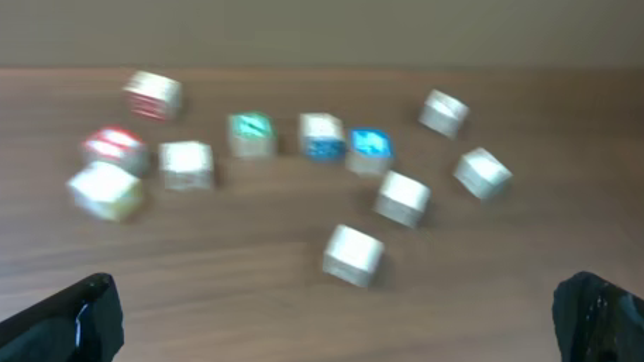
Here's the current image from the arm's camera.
How far am I from the pale cube at x=353, y=254, measured at the fingertips? Answer in centimetres. -> 25.8 cm
Looking at the image, is the top block at x=152, y=90 situated on the gripper's left or right? -> left
What forward advance puts the fingertips level with the top block at x=152, y=90? Answer in centimetres. -> 33.7 cm
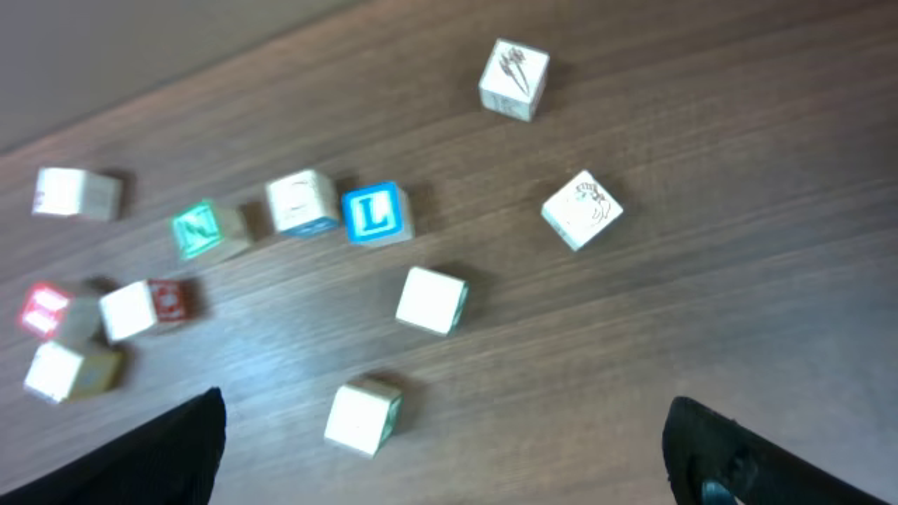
How far am I from the top block at x=512, y=82, measured at the fingertips? Answer in centimetres. -> 21.1 cm
Looking at the image, is the pale cube at x=581, y=209 situated on the gripper's left or right? -> right
What forward advance puts the fingertips level with the pale cube at x=581, y=209? Answer in centimetres. -> 16.0 cm
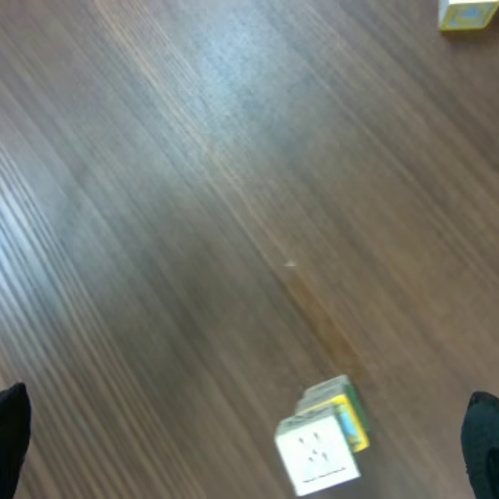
How far am I from the yellow cube at x=455, y=21, measured at the fingertips? Answer in centimetres. -> 30.1 cm
